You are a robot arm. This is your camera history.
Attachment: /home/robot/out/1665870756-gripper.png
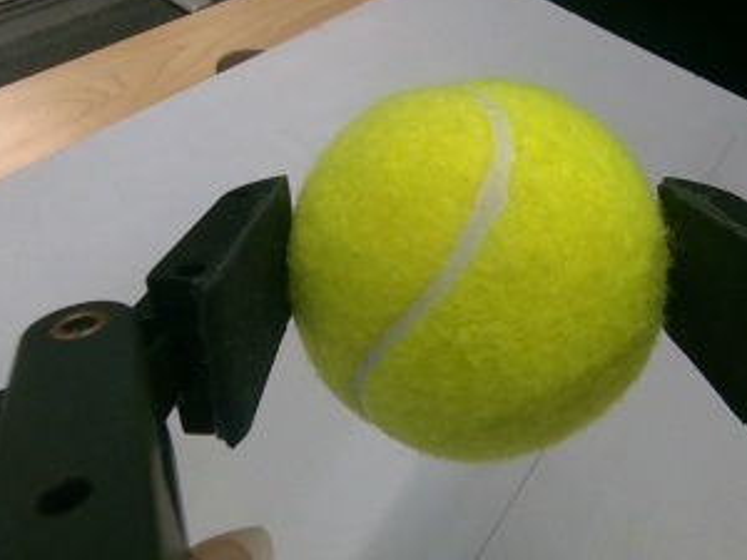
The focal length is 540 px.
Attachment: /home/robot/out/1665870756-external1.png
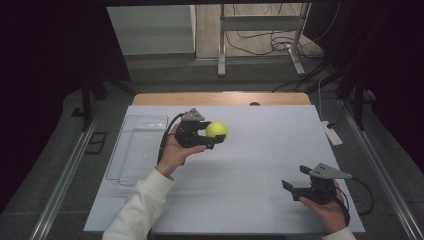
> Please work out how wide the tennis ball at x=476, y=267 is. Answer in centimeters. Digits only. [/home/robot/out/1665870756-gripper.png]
5.9
